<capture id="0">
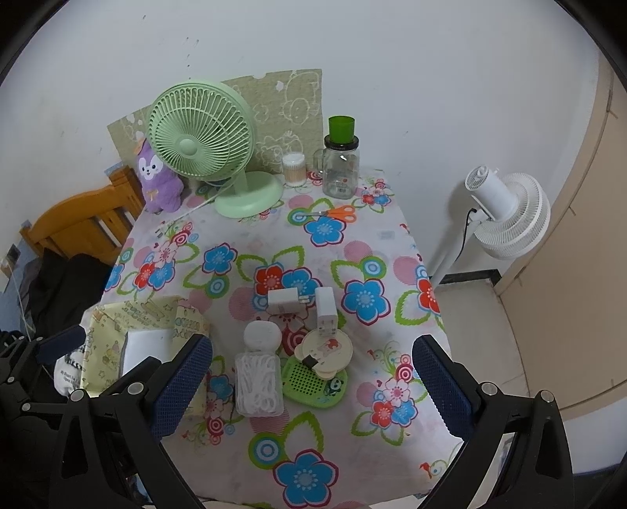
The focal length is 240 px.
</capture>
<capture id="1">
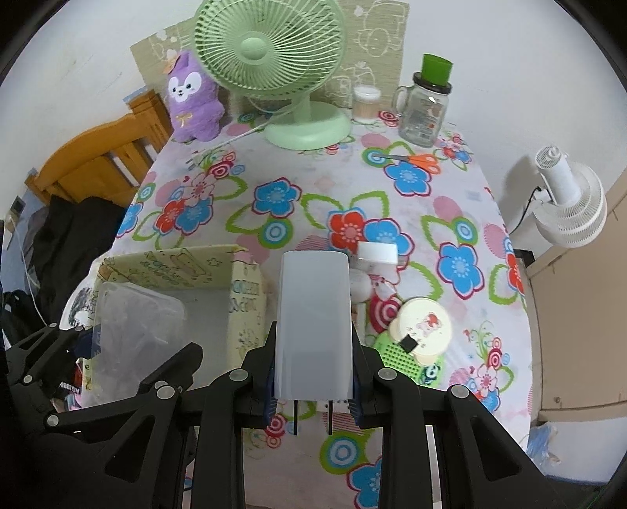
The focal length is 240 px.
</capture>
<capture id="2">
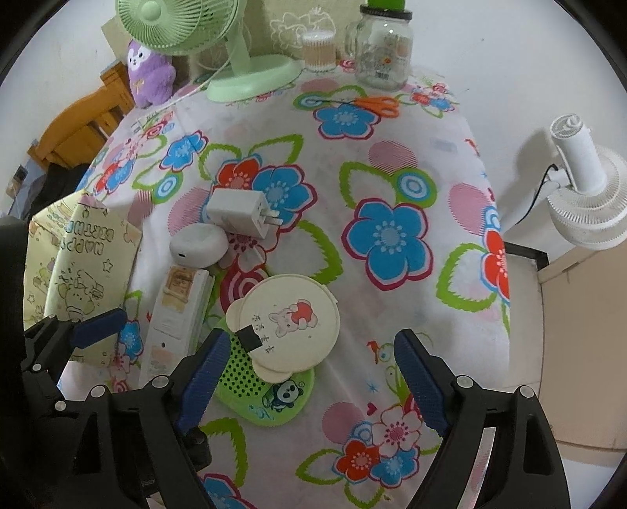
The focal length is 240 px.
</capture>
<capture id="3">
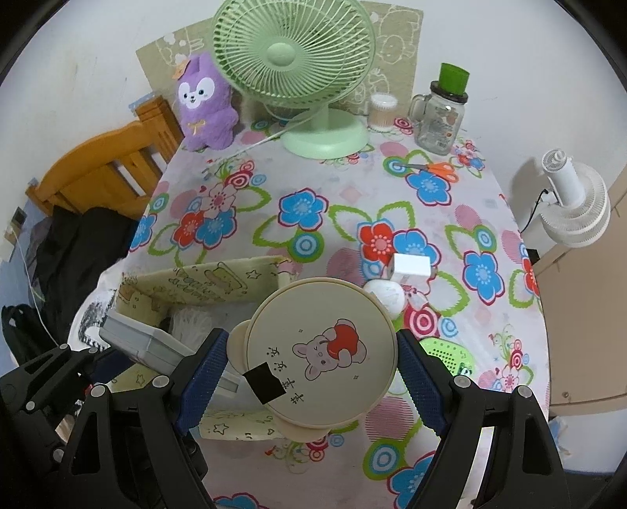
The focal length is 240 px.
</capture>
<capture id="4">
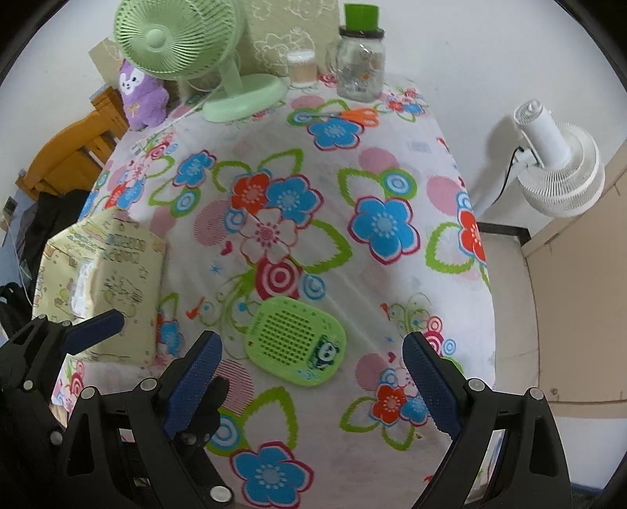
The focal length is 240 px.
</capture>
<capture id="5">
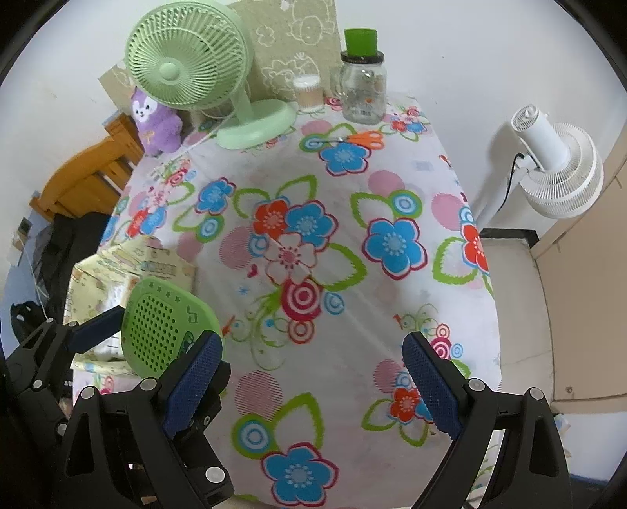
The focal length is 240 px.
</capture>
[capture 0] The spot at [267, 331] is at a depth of thirty-two centimetres.
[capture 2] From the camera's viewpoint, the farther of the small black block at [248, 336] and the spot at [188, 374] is the small black block at [248, 336].
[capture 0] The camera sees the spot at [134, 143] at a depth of forty-eight centimetres.
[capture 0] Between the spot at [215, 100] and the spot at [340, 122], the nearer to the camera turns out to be the spot at [215, 100].
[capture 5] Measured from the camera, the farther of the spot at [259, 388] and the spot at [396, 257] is the spot at [396, 257].
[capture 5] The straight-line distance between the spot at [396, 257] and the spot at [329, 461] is twenty-four centimetres.
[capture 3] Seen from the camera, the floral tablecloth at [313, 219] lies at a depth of thirty-four centimetres.
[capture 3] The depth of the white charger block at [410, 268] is twenty-six centimetres.
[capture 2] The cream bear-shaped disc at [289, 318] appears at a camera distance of seventeen centimetres.
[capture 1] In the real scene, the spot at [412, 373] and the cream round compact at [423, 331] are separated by five centimetres, point to point.
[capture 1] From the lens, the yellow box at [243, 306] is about twenty centimetres away.
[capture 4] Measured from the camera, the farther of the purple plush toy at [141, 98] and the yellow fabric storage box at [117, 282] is the purple plush toy.
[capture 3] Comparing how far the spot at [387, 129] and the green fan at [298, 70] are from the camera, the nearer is the green fan at [298, 70].
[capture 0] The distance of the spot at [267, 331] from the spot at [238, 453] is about nineteen centimetres.
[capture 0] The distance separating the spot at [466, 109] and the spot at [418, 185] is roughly thirty centimetres.
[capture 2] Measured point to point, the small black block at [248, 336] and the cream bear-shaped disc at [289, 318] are three centimetres apart.
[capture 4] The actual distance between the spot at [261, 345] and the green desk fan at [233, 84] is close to forty-four centimetres.
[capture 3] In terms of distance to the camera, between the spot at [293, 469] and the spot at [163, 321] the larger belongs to the spot at [163, 321].
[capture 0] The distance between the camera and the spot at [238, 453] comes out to twenty-five centimetres.
